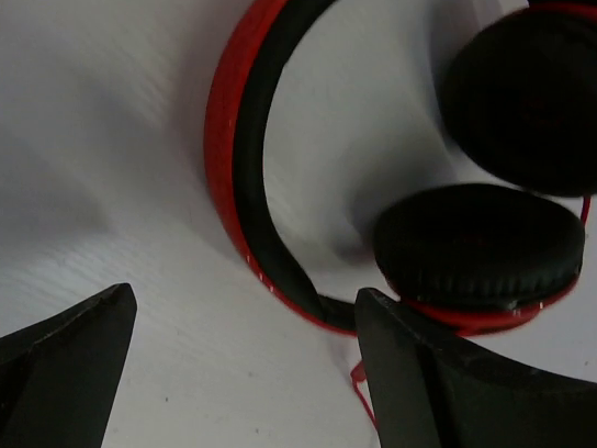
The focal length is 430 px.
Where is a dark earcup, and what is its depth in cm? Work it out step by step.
Pixel: (528, 93)
Edges: (528, 11), (528, 188)
Size in the image = 188 − 11 = 177 px
Physical size ≈ 7.9 cm
Distance from the camera = focal length × physical size ÷ size in the image = 430 × 7.9 ÷ 177 = 19.2 cm
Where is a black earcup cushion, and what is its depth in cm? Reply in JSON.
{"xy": [484, 247], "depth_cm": 18.1}
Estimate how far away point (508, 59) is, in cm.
17.6
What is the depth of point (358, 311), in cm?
14.4
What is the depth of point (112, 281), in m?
0.18
